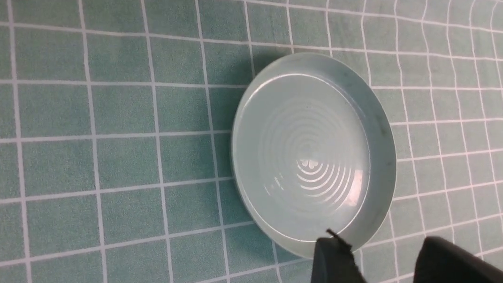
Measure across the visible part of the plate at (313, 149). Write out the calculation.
Real size: about 16.3 cm
Edge pixels: (292, 54), (327, 228)
Size in pixels = sqrt((327 - 292)^2 + (228 - 54)^2) = 177 px
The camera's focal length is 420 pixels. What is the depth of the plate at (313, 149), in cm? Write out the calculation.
Distance from the camera = focal length * real size / size in pixels = 420 * 16.3 / 177 = 38.7 cm
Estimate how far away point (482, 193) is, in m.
0.54
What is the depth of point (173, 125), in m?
0.34
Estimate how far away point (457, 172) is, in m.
0.52
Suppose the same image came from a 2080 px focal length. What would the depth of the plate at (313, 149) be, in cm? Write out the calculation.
Distance from the camera = focal length * real size / size in pixels = 2080 * 16.3 / 177 = 191.5 cm
